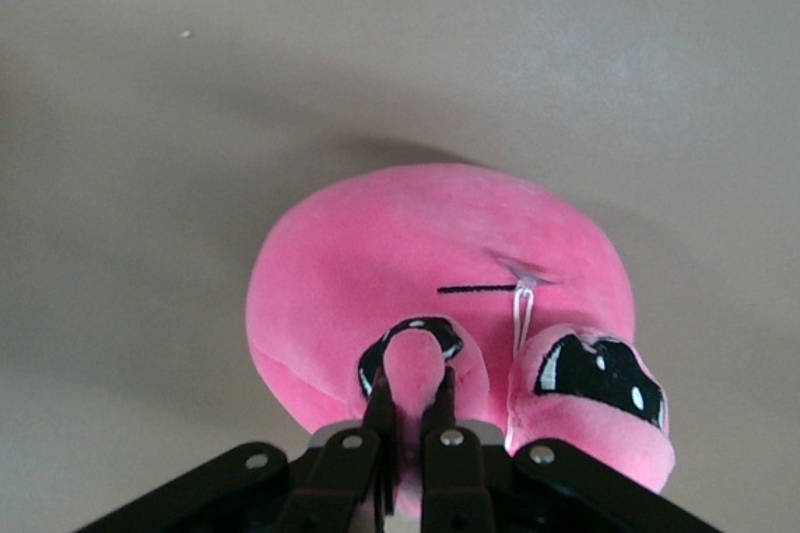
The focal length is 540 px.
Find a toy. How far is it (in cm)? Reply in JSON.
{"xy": [406, 270], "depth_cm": 26.8}
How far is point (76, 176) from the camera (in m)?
0.391
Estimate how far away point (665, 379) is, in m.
0.409
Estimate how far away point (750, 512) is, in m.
0.432
